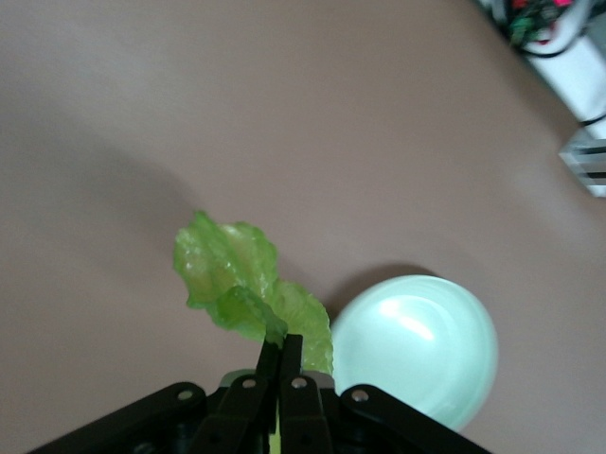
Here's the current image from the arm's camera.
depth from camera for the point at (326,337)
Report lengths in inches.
6.2

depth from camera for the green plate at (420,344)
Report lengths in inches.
16.1

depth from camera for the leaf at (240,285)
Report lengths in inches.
6.2

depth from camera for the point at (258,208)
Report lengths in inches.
14.3

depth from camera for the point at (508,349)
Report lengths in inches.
17.5

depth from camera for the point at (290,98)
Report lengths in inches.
14.0

